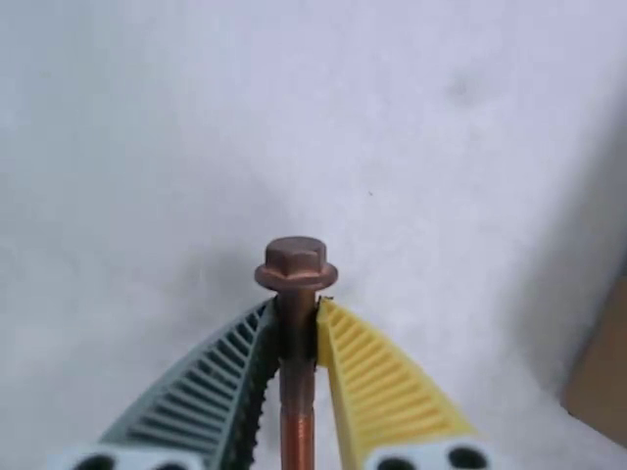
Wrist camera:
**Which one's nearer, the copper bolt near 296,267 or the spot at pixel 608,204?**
The copper bolt near 296,267.

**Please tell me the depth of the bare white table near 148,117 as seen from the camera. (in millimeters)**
147 mm.

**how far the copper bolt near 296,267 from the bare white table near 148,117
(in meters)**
0.077 m.

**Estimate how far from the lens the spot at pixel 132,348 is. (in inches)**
5.6 in.

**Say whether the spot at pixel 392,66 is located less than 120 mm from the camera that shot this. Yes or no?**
No.

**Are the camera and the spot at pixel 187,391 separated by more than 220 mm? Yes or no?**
No.

